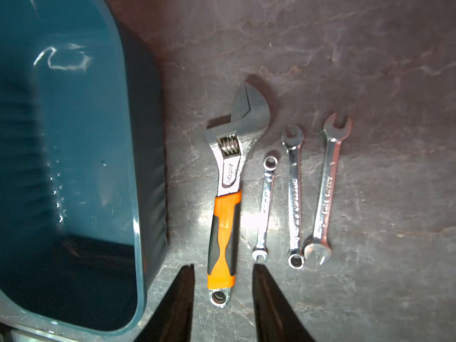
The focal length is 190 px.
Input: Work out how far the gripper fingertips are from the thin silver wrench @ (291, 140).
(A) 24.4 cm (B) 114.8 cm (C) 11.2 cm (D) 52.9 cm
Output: (C) 11.2 cm
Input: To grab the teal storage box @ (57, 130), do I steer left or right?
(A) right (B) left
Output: (B) left
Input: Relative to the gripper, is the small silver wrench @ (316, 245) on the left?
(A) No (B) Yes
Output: (A) No
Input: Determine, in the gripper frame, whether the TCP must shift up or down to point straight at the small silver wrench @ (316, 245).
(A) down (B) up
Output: (A) down
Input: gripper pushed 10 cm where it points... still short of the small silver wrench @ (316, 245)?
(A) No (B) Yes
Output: (A) No
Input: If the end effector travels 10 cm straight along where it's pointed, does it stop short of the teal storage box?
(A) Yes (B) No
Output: (A) Yes
